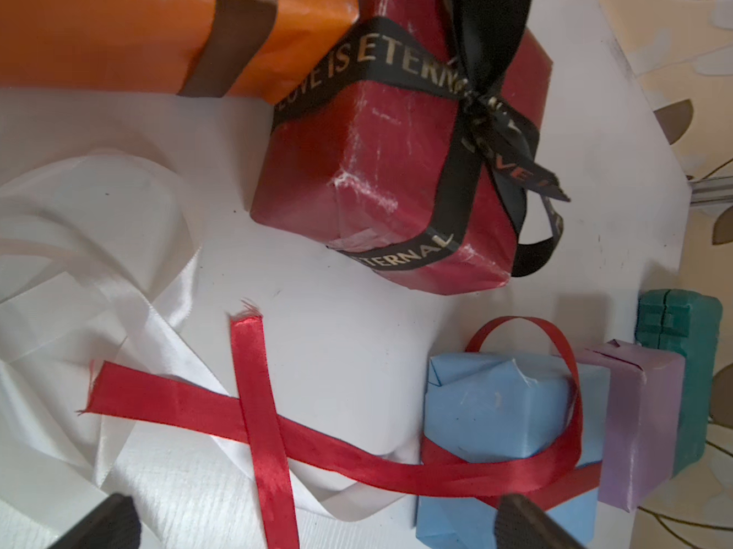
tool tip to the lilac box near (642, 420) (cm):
39.4
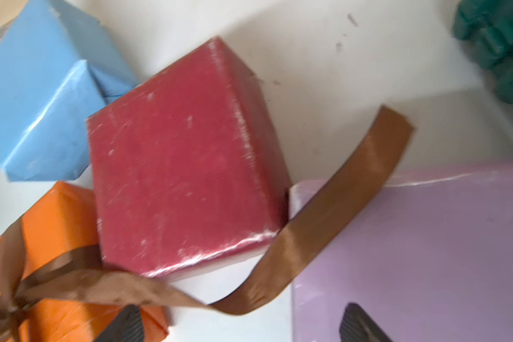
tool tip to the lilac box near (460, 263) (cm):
10.0
